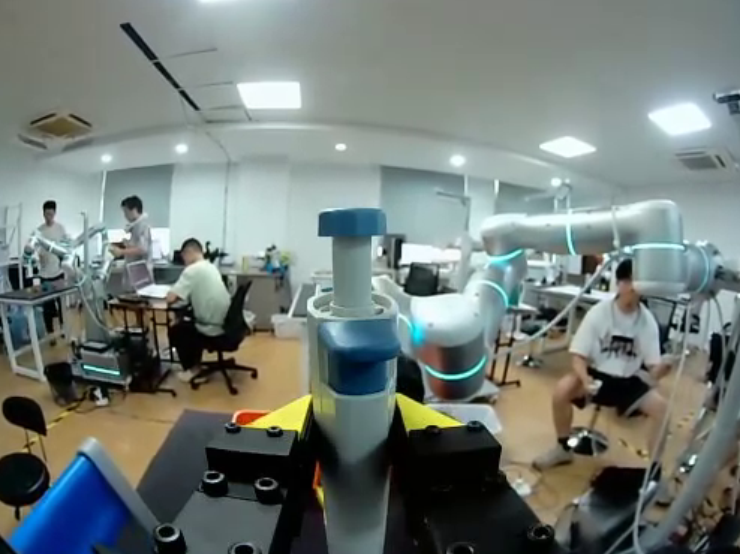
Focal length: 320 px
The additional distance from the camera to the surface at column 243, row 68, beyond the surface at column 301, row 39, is one foot.
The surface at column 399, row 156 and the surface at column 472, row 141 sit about four feet from each other.
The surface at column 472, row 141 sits thirteen feet from the camera.
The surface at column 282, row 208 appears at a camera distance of seventeen feet.
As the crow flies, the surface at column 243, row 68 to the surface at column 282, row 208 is ten feet.
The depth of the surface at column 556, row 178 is sixteen feet.
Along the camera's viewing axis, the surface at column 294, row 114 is eleven feet out.
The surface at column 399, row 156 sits sixteen feet from the camera.
